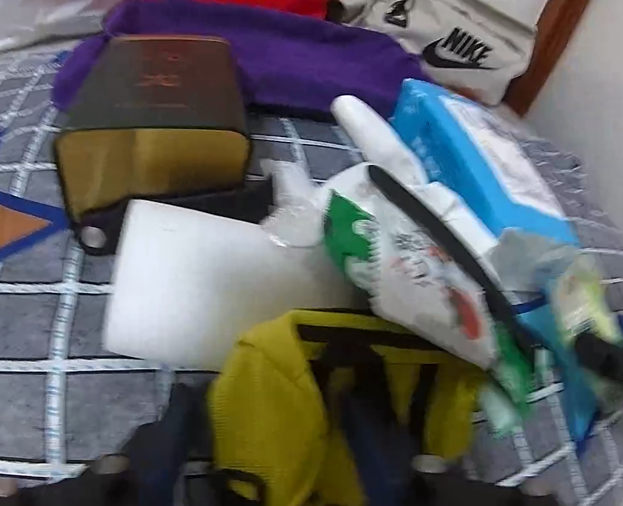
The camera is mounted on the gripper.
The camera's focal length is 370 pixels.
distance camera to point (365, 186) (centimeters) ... 17.9
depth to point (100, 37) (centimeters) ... 22.1
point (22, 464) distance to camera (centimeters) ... 8.2
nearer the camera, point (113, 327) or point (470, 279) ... point (113, 327)
